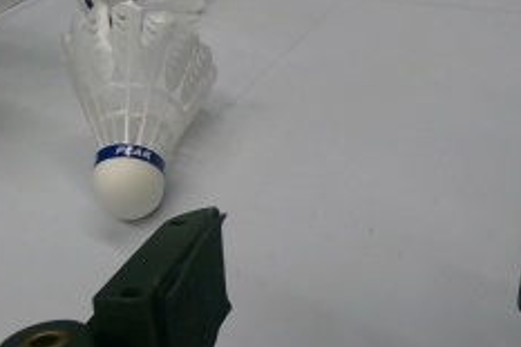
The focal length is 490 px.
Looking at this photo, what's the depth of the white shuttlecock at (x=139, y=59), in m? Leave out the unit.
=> 0.186
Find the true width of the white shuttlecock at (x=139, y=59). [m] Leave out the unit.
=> 0.048
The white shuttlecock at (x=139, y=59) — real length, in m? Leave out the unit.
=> 0.070
